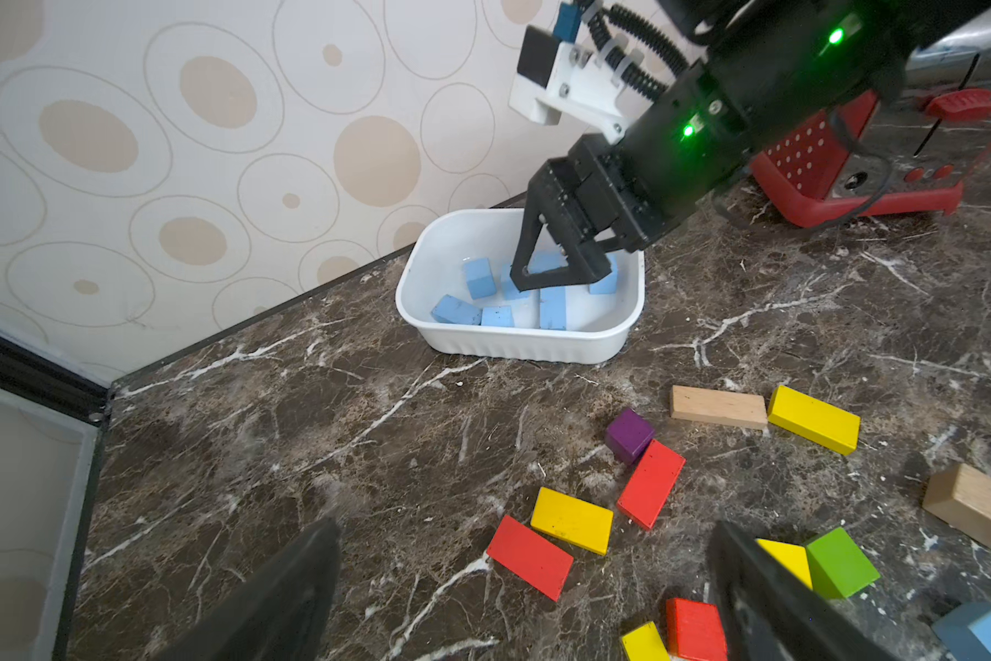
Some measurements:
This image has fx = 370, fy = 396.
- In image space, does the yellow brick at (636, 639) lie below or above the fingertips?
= below
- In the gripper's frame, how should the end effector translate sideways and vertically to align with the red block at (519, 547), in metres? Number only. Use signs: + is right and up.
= [-0.004, -0.177]
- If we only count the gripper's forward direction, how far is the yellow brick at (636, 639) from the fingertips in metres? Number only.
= 0.068
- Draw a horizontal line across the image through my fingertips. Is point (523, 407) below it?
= no
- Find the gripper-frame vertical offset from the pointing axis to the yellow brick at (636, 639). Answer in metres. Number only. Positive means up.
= -0.192
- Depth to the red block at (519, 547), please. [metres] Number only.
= 0.280
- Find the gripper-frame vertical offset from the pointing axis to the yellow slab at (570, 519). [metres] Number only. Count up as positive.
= -0.165
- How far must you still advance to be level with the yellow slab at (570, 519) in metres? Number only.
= 0.131
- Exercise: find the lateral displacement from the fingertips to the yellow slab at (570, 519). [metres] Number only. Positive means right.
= +0.036
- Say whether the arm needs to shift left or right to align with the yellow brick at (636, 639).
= right
